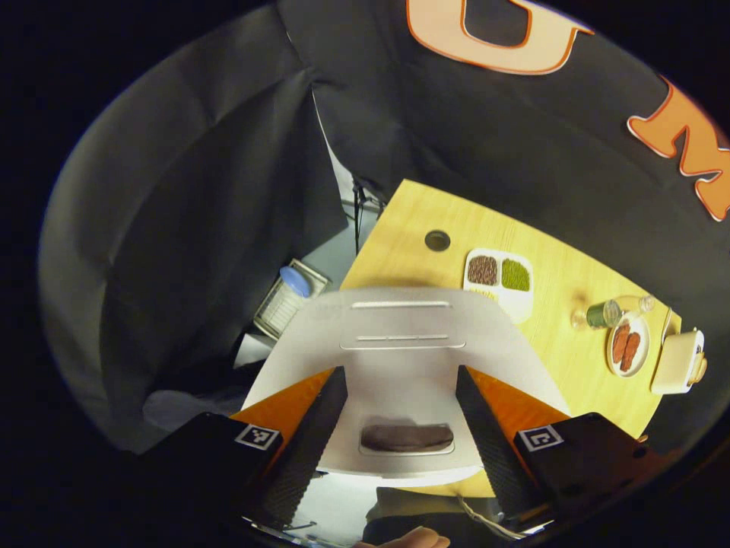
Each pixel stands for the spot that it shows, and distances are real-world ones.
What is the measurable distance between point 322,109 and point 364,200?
581 mm

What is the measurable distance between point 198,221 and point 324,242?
96.0 centimetres

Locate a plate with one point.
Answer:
[641,356]

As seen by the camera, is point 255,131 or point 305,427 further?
point 255,131

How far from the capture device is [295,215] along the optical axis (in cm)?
92.2

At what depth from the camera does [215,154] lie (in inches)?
16.03

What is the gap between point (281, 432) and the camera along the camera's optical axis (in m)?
0.076

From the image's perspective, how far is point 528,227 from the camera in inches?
18.74

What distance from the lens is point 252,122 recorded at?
0.432m

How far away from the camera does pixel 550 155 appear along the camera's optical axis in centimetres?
30.5

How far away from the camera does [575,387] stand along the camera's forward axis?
12.97 inches

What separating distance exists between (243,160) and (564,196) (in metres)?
0.761

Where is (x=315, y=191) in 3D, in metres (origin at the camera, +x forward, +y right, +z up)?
(0.941, -0.211, 0.384)

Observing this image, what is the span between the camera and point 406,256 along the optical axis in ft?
1.619

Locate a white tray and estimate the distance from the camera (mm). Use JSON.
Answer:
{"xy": [499, 278], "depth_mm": 437}

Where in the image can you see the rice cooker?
(401, 358)

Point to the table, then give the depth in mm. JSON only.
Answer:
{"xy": [568, 281], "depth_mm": 415}

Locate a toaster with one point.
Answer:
[678,361]

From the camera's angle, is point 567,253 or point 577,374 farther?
point 567,253

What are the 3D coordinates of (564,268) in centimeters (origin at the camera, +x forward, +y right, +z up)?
(42.6, 46.1, 1.8)

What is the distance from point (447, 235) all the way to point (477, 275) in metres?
0.121

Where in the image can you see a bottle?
(610,312)

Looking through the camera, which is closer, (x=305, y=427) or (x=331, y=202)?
(x=305, y=427)
